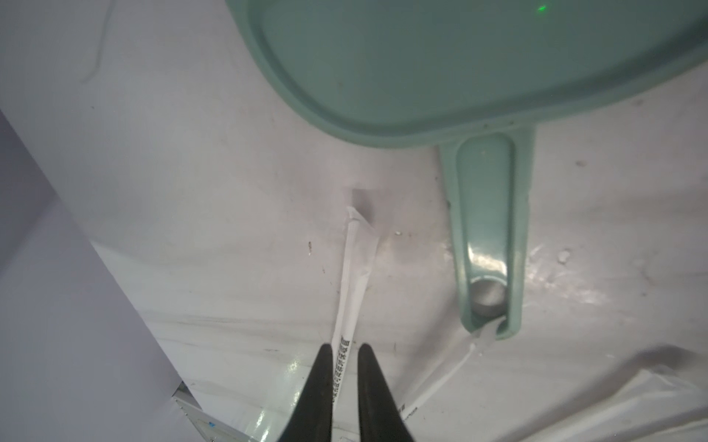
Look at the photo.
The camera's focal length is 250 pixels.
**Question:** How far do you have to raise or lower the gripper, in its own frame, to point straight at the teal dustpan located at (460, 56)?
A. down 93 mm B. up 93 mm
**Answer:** B

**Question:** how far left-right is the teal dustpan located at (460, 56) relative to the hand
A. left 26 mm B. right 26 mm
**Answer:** B

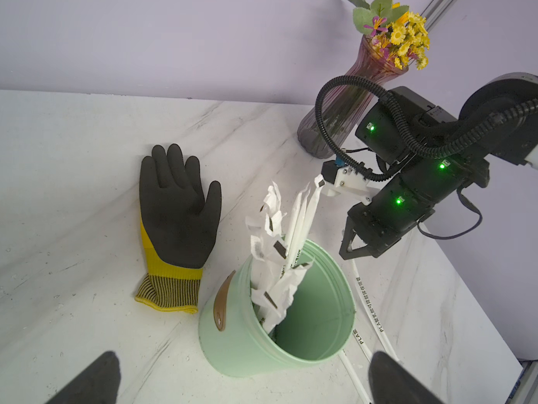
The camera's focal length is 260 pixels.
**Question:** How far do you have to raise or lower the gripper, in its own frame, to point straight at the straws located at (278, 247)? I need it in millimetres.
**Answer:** up 6 mm

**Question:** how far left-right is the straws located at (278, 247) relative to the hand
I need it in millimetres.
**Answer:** right 18 mm

